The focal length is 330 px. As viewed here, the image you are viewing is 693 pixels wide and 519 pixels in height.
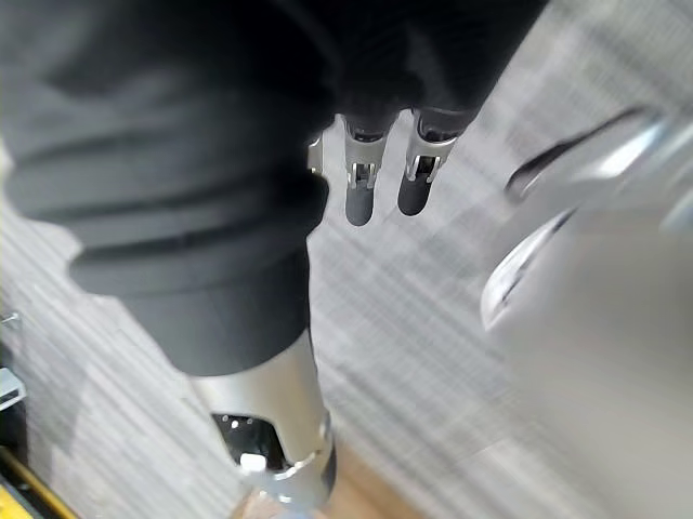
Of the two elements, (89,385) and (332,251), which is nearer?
(332,251)

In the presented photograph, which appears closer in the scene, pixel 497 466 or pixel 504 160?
pixel 504 160

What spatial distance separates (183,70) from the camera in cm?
4.8

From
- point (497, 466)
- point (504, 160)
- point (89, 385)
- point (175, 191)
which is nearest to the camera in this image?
point (175, 191)

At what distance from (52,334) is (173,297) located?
1.490 meters

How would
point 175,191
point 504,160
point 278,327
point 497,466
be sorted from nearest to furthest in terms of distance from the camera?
point 175,191 < point 278,327 < point 504,160 < point 497,466

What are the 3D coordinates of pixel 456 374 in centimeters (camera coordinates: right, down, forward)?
(21.5, 18.7, 58.9)

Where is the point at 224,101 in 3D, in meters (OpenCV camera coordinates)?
(-0.018, -0.027, 0.052)

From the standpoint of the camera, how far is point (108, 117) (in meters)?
0.050

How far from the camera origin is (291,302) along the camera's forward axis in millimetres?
84

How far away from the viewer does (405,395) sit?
2.124 ft

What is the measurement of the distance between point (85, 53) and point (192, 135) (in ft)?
0.054

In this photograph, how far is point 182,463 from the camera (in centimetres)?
113.1

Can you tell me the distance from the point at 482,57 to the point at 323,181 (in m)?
0.061

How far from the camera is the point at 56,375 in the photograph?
1283 mm

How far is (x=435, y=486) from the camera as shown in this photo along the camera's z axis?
696 millimetres

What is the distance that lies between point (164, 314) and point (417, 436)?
0.709 m

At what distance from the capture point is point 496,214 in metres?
0.478

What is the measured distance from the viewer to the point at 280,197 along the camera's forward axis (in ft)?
0.217

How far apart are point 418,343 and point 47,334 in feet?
4.425

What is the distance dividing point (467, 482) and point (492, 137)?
0.650 m

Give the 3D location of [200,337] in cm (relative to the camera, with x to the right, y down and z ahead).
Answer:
(-3.3, 1.6, 7.9)

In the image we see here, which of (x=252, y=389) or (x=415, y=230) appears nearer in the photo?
(x=252, y=389)
